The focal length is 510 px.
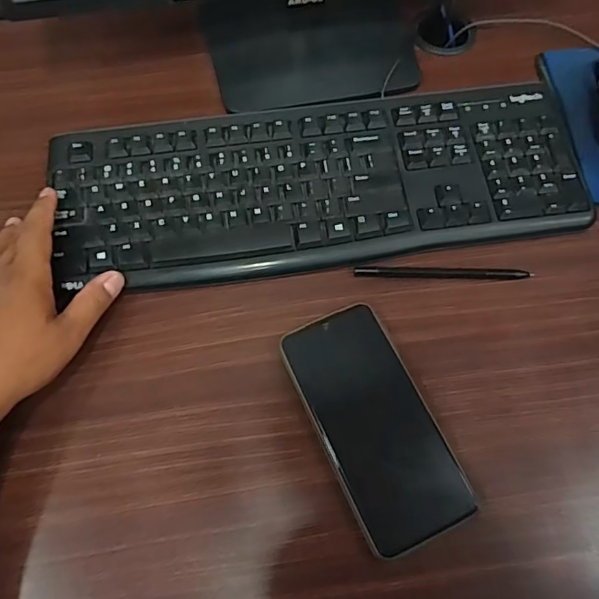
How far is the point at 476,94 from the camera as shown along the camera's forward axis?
45.9 cm

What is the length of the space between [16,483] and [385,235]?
31.9 centimetres

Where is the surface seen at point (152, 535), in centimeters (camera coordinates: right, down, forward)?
(-9.8, 15.6, 34.1)

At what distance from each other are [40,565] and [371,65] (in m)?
0.488

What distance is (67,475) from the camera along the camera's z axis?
0.355 metres

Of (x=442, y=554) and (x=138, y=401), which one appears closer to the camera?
(x=442, y=554)

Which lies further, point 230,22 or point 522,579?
point 230,22

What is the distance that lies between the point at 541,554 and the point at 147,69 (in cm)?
52.3

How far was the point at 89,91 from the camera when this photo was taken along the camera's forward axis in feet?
1.644

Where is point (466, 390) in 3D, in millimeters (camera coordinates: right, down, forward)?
(120, 66, 371)

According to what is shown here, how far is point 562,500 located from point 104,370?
1.084 ft

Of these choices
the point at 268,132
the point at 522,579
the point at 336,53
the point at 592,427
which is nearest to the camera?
the point at 522,579

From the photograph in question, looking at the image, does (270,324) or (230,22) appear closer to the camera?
(270,324)

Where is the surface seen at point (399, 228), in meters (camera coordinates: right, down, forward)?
(0.080, -0.056, 0.410)

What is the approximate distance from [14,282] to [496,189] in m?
0.367

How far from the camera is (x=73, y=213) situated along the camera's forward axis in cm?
41.1

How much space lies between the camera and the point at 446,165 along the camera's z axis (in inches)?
16.94

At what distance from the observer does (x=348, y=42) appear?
0.496 metres

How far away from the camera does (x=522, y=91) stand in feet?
1.512

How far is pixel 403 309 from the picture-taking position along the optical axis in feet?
1.301

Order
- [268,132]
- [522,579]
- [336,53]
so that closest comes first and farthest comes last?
[522,579] → [268,132] → [336,53]

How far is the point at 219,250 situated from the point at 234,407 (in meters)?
0.122

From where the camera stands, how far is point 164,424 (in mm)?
368
